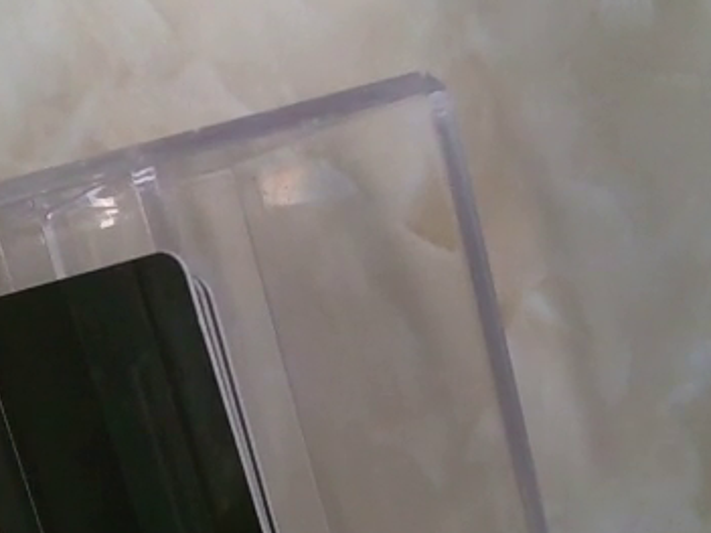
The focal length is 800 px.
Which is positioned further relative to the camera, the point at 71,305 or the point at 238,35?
the point at 238,35

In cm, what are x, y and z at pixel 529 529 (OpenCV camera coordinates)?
(3.7, 5.6, 17.0)

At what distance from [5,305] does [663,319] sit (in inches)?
5.70

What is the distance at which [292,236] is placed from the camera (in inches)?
5.89

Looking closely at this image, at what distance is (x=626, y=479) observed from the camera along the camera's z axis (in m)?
0.180

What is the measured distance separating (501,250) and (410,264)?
0.068ft

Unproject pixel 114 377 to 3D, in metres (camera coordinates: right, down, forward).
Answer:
(-0.026, 0.012, 0.084)

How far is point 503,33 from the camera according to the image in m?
0.167

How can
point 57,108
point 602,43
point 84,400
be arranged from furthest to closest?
1. point 602,43
2. point 57,108
3. point 84,400

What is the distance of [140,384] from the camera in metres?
0.083

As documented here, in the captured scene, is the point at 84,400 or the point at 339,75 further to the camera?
the point at 339,75

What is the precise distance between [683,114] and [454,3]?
0.060 m

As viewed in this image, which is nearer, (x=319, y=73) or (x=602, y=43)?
(x=319, y=73)

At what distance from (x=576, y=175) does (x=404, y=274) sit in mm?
45

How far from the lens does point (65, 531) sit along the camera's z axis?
0.084 m

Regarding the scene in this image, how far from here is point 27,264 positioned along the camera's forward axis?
0.426 ft

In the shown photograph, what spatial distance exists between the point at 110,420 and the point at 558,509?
0.390ft

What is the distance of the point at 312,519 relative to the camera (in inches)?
5.94

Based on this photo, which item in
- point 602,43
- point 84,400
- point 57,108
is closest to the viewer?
point 84,400

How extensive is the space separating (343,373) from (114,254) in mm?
49

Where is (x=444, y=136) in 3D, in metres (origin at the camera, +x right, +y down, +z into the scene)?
(0.017, -0.025, 0.162)

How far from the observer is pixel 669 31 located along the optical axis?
0.184 m

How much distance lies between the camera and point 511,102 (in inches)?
6.62
